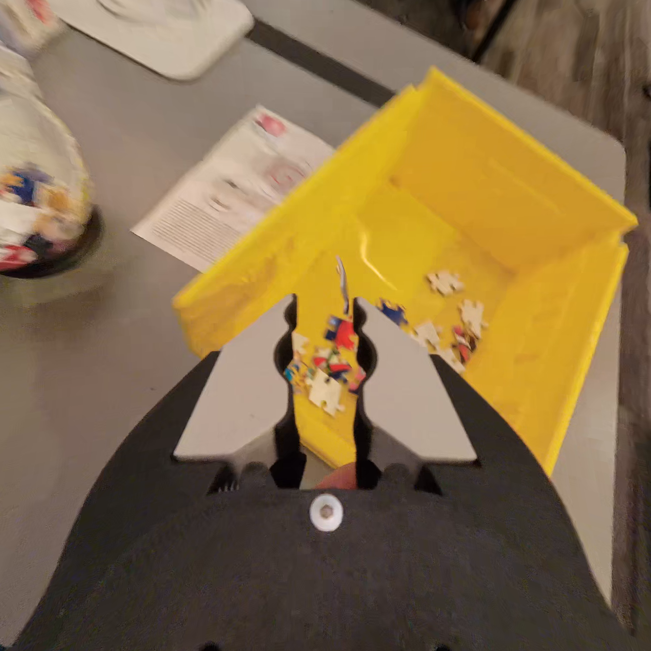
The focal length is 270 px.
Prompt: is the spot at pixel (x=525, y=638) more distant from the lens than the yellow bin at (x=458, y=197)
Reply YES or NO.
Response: NO

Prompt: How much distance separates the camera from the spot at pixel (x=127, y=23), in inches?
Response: 12.2 inches

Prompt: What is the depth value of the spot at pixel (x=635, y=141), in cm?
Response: 168.7 centimeters

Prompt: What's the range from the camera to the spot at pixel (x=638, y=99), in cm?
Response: 183.9 centimeters

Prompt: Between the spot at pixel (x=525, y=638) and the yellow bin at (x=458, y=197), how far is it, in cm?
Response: 32.6 centimeters

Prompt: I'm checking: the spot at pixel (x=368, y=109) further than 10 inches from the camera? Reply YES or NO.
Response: YES

